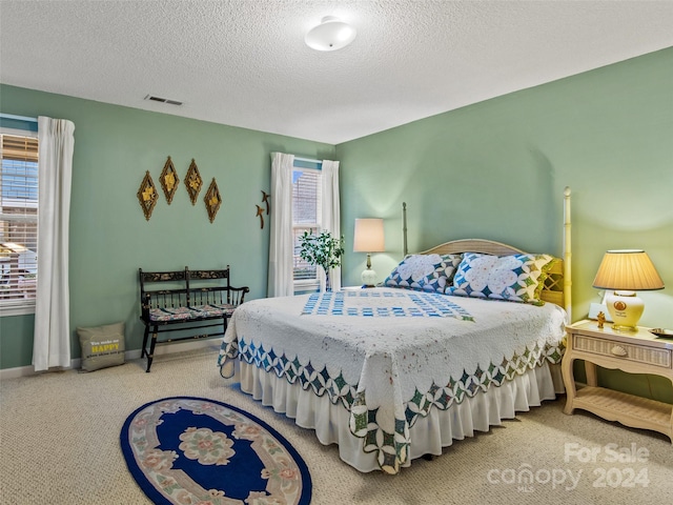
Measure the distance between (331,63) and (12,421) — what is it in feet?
10.8

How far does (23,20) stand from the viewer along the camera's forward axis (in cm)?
253

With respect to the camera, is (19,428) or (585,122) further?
(585,122)

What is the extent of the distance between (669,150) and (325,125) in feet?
10.5

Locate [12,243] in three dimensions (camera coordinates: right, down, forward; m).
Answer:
(-2.81, -0.08, 3.62)

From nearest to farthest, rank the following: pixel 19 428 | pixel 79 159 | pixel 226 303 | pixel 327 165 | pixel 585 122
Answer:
pixel 19 428 → pixel 585 122 → pixel 79 159 → pixel 226 303 → pixel 327 165

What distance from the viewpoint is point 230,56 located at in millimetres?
3029

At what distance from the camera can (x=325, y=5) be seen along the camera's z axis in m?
2.38

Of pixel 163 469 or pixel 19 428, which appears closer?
pixel 163 469

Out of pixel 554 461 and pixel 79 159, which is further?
pixel 79 159

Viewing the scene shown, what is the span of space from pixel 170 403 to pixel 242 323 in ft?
2.46

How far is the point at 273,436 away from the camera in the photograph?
251 centimetres

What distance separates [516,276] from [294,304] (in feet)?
5.64

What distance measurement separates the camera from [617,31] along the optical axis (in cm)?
265

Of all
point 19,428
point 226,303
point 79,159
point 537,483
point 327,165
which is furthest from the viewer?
point 327,165

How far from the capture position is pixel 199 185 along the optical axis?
4605mm

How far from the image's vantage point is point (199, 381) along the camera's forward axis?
11.5 feet

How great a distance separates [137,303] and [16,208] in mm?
1322

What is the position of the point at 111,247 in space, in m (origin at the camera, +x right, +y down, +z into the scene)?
(-2.20, -0.05, 4.09)

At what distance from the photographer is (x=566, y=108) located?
3383mm

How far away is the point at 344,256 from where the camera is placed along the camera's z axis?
5.72 metres

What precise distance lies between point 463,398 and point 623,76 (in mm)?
2619

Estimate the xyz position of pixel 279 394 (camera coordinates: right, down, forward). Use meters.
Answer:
(-0.38, 0.95, 2.79)
